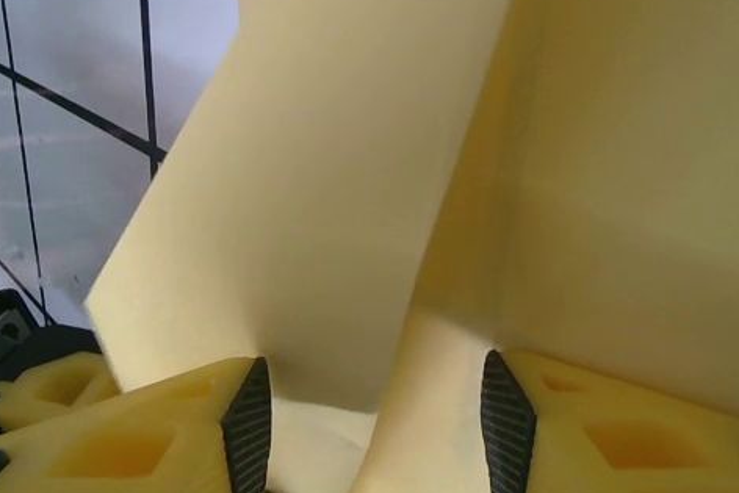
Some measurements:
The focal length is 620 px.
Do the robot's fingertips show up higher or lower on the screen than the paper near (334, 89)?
lower

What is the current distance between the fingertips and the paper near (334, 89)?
4.5 centimetres

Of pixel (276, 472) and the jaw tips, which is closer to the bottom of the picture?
pixel (276, 472)

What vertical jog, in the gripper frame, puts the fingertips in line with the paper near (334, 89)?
up: 3.9 centimetres

